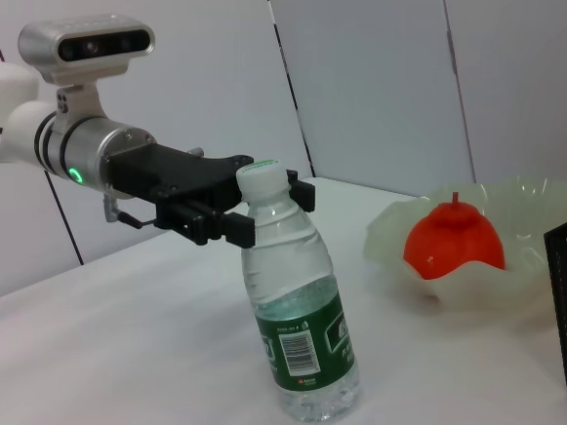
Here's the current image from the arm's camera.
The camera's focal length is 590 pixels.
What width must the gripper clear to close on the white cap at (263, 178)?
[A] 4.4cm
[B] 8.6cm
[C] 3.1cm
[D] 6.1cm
[C]
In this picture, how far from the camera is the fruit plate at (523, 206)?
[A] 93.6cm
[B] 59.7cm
[B]
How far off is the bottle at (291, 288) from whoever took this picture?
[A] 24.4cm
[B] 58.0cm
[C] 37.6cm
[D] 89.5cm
[C]
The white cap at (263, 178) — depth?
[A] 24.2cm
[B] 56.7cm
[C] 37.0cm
[C]
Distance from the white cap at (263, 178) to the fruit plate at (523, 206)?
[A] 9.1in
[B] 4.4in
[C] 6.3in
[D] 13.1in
[D]
